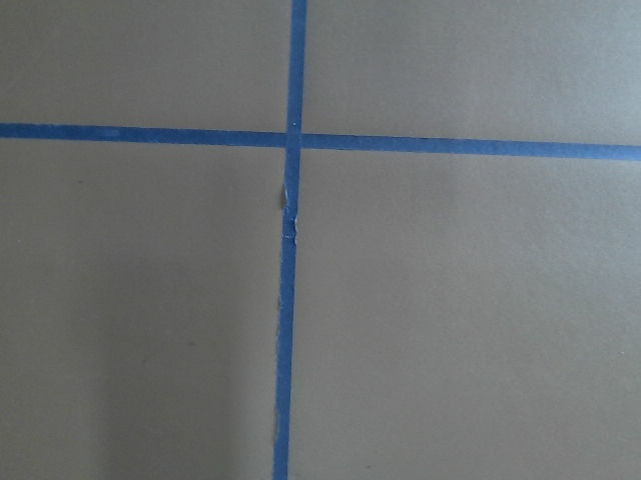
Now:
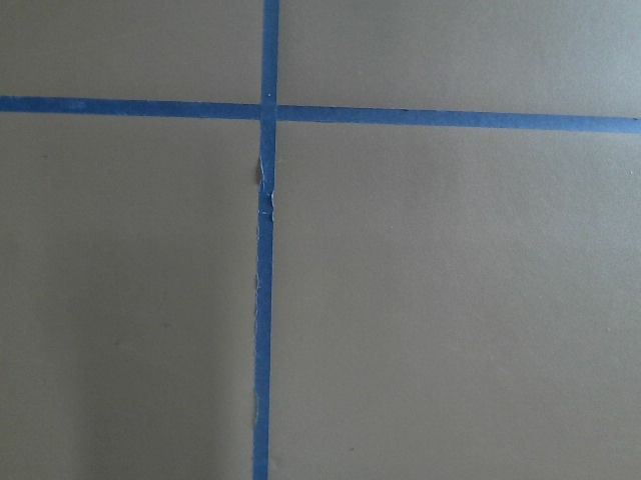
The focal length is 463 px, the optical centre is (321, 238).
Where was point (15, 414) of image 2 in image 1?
[49, 427]
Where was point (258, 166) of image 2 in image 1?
[283, 192]
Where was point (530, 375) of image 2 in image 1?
[544, 396]
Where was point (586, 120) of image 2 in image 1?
[601, 148]
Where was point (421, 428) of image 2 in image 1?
[437, 447]
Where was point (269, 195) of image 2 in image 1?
[293, 220]
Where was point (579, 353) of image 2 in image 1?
[593, 376]
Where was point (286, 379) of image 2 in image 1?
[308, 397]
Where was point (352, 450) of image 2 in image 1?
[370, 467]
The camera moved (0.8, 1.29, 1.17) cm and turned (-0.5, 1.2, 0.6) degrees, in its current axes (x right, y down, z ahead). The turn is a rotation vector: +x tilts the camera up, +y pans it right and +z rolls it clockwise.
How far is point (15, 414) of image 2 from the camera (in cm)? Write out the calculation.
In image 1: (49, 427)
Lens distortion: small
With the camera's turn undone = (49, 427) rotated by (0.5, -1.2, -0.6) degrees = (39, 428)
Parallax in x = 39 - 15 = 24 px
Pixels from centre = 39 - 321 = -282 px
Depth = (focal length · move right - pixels from centre · move ahead) / parallax = (463 · 0.8 - (-282) · 1.17) / 24 = (370.4 - (-329.94)) / 24 = 700.34 / 24 = 29.2 cm
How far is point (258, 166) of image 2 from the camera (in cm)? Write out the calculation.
In image 1: (283, 192)
Lens distortion: small
With the camera's turn undone = (283, 192) rotated by (0.5, -1.2, -0.6) degrees = (273, 188)
Parallax in y = 188 - 166 = 22 px
Pixels from centre = 188 - 238 = -50 px
Depth = (focal length · move down - pixels from centre · move ahead) / parallax = (463 · 1.29 - (-50) · 1.17) / 22 = (597.27 - (-58.5)) / 22 = 655.77 / 22 = 29.8 cm
